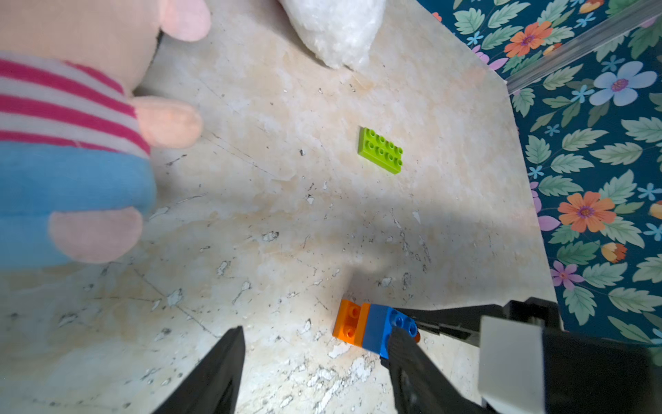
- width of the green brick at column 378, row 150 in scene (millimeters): 34
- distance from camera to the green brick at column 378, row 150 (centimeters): 27.4
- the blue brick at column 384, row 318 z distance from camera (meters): 0.172
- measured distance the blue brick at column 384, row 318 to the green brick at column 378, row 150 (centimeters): 17.5
